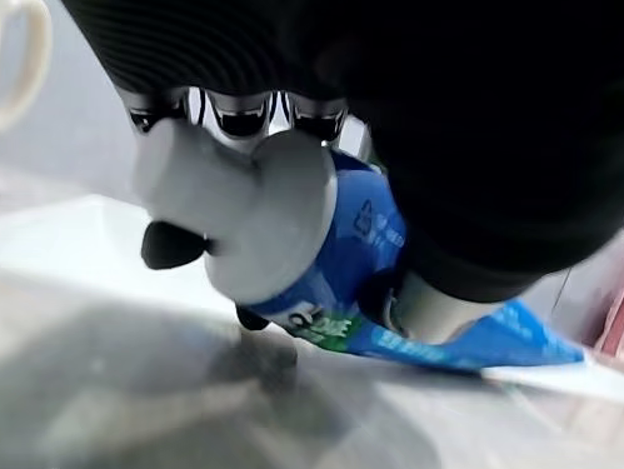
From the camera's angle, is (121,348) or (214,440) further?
(121,348)

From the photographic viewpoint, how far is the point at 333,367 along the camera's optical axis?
149mm

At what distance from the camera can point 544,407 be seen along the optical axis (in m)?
0.198

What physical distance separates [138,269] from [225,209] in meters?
0.126

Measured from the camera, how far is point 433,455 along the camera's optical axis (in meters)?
0.117

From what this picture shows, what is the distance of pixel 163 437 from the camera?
0.081 meters

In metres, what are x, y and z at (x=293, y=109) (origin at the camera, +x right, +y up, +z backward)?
(-0.006, 0.038, -0.124)

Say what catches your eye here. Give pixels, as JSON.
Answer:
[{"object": "tube", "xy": [352, 235]}]

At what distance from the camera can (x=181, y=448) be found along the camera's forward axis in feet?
0.262

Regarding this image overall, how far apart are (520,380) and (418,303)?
176 millimetres

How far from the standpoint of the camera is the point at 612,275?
2.627ft

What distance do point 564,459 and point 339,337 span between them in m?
0.092

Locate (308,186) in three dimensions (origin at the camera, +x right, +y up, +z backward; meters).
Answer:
(-0.001, 0.013, -0.110)

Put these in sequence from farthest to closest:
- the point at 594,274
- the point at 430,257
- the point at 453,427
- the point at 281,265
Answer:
the point at 594,274 > the point at 453,427 > the point at 281,265 > the point at 430,257

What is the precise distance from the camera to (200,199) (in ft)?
0.325

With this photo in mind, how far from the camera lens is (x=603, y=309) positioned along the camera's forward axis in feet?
2.635

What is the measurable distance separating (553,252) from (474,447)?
3.46 inches

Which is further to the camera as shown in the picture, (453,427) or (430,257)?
(453,427)
